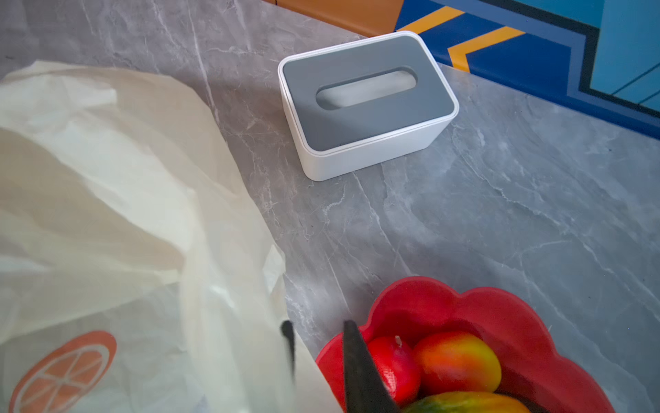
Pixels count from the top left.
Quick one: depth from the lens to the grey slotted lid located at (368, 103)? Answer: The depth is 24.9 centimetres.
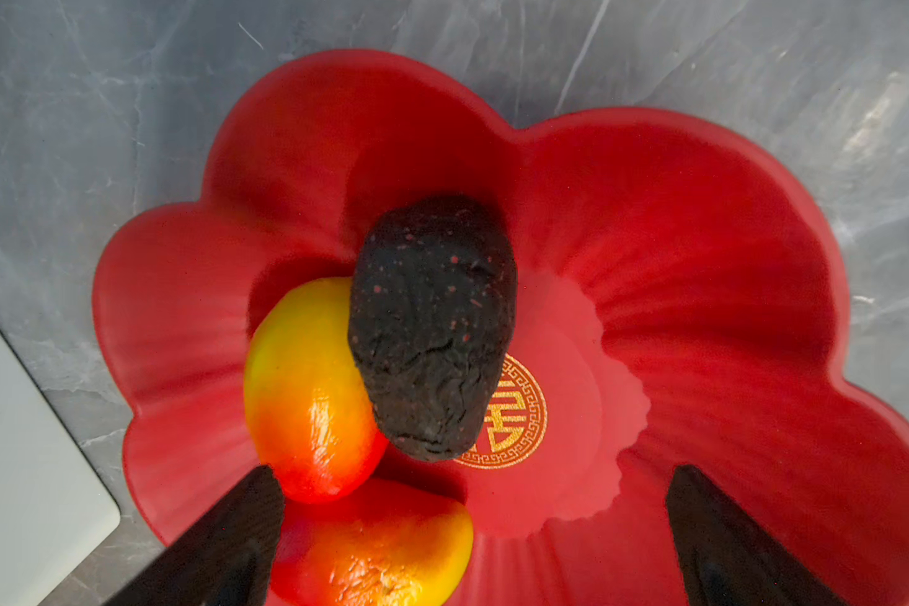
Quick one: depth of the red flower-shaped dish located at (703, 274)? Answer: The depth is 11.1 centimetres.
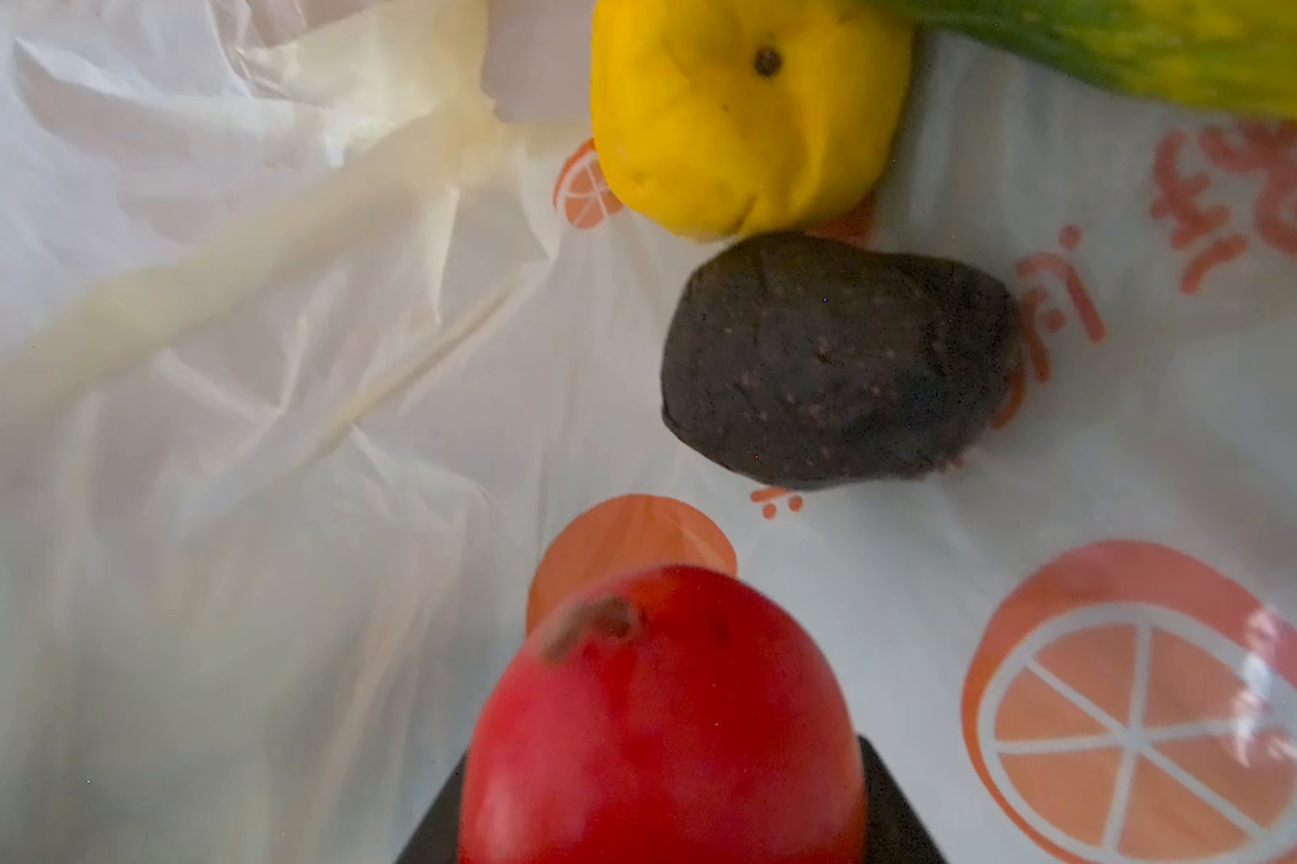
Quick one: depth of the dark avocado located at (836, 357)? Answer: The depth is 12.3 centimetres.
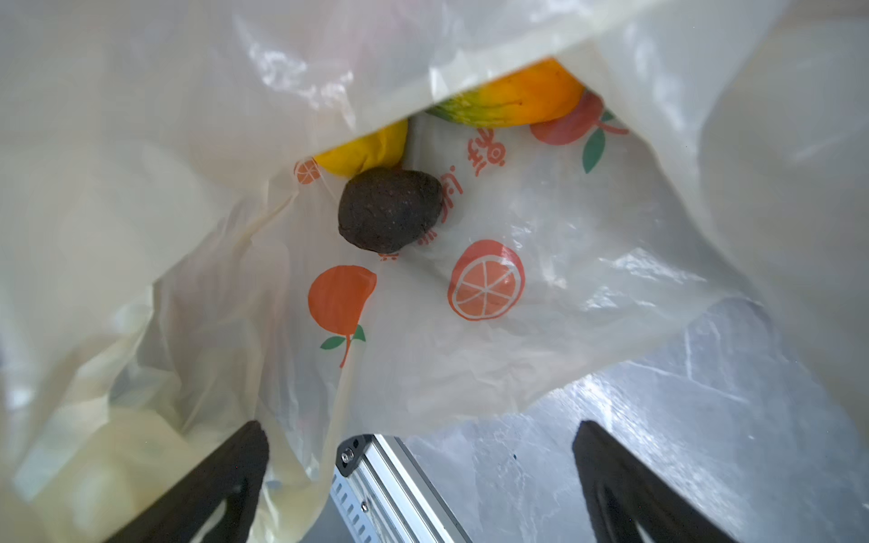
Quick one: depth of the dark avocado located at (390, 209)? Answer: The depth is 20.1 centimetres.
